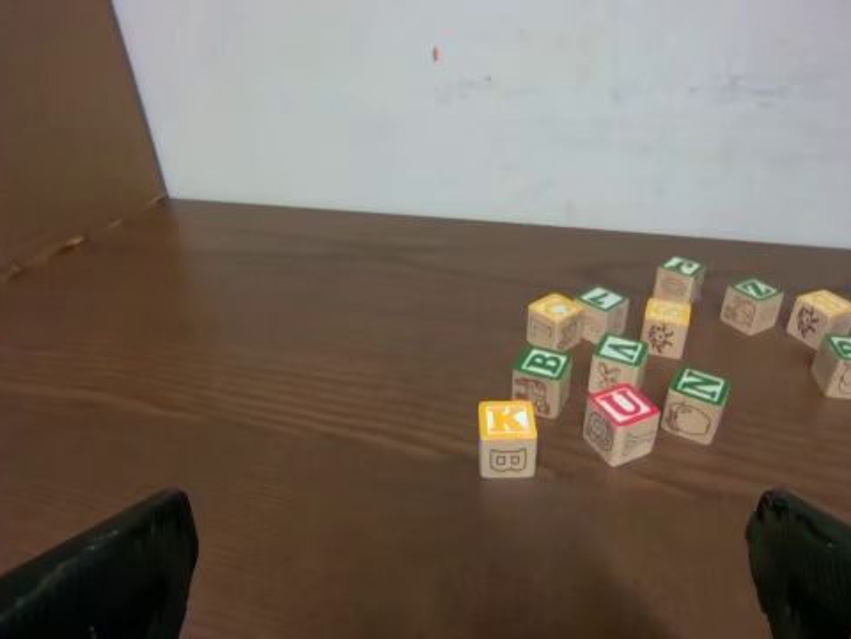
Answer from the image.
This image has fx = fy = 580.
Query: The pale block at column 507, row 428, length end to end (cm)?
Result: 4.1 centimeters
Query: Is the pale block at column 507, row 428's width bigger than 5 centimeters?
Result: no
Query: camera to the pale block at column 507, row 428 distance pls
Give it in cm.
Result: 30.6 centimeters
